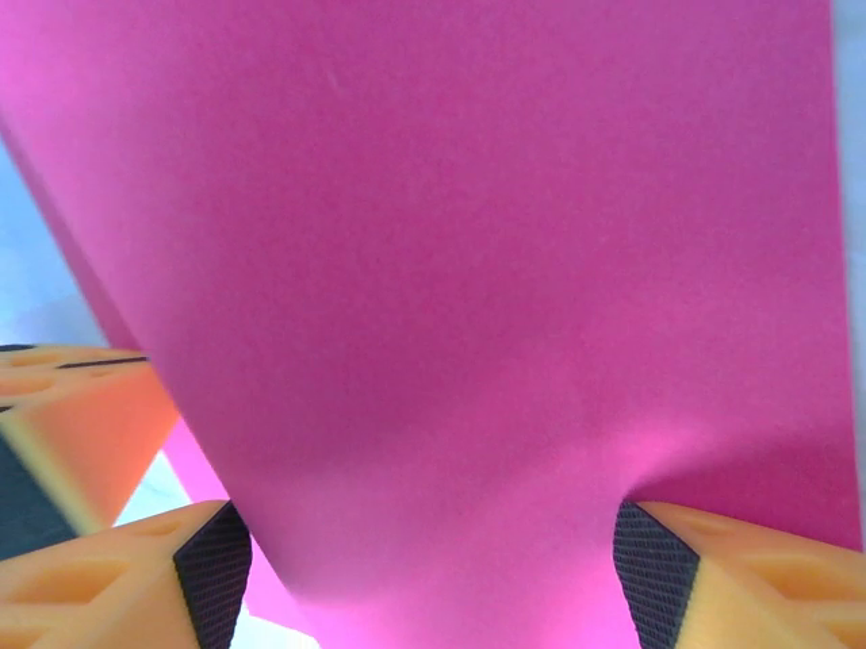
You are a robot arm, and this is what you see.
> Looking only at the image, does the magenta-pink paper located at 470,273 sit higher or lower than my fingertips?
The magenta-pink paper located at 470,273 is higher in the image.
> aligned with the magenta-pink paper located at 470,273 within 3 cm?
No
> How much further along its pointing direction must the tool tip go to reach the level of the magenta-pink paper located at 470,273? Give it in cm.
About 1.1 cm, forward only.
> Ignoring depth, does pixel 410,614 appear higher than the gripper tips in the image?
No.
